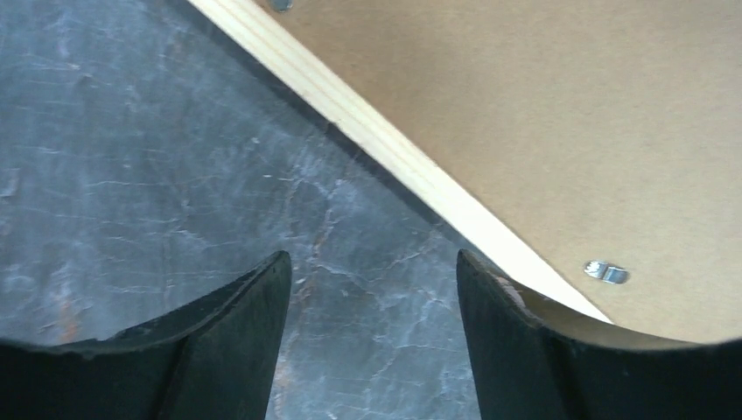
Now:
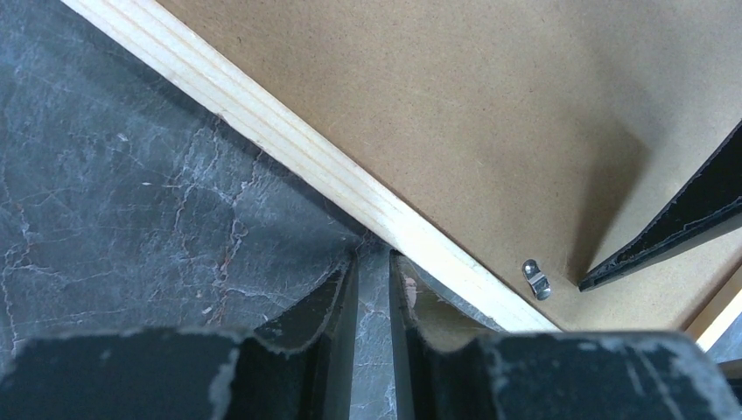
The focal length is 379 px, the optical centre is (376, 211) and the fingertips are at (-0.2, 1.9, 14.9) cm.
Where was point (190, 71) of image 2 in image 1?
[317, 91]
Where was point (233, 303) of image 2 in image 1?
[320, 277]
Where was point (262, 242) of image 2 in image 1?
[348, 230]
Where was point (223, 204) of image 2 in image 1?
[321, 196]
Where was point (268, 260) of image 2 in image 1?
[351, 245]
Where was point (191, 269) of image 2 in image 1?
[292, 245]
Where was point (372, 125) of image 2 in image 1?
[453, 134]
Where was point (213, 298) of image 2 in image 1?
[306, 271]
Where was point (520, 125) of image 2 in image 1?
[585, 136]
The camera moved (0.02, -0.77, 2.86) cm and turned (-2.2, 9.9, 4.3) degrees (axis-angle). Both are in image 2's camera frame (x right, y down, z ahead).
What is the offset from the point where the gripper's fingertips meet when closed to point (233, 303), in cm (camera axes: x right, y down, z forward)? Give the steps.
Match in image 1: (320, 277)
Lens distortion: small
Corrected for the turn = (320, 277) rotated by (2.2, -9.9, -4.3) degrees = (256, 271)
Shift in y = 271 - 303 = -32 px
Pixels from centre = 271 - 211 = 60 px
Depth = (focal length * move down - pixels from centre * move ahead) / shift = (379 * (-0.77) - 60 * 2.86) / (-32) = (-291.83 - 171.6) / (-32) = -463.43 / (-32) = 14.5 cm
Right of the camera = (x - centre x) * depth / focal length = (233 - 376) * 14.5 / 379 = -5.5 cm
Down from the camera = (y - centre y) * depth / focal length = (303 - 211) * 14.5 / 379 = 3.5 cm
Offset = (right, down, depth) - fingertips = (-5.5, 3.5, 14.5) - (-0.2, 1.9, 14.9) = (-5.3, 1.6, -0.4) cm
Between the fingers? no
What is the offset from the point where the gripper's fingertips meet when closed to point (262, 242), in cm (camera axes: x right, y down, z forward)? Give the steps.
Match in image 1: (348, 230)
Lens distortion: small
Corrected for the turn = (348, 230) rotated by (2.2, -9.9, -4.3) degrees = (282, 220)
Shift in y = 220 - 242 = -22 px
Pixels from centre = 220 - 211 = 9 px
Depth = (focal length * move down - pixels from centre * move ahead) / shift = (379 * (-0.77) - 9 * 2.86) / (-22) = (-291.83 - 25.74) / (-22) = -317.57 / (-22) = 14.4 cm
Right of the camera = (x - centre x) * depth / focal length = (262 - 376) * 14.4 / 379 = -4.3 cm
Down from the camera = (y - centre y) * depth / focal length = (242 - 211) * 14.4 / 379 = 1.2 cm
Offset = (right, down, depth) - fingertips = (-4.3, 1.2, 14.4) - (-0.2, 1.9, 14.9) = (-4.1, -0.7, -0.5) cm
Between the fingers? maybe
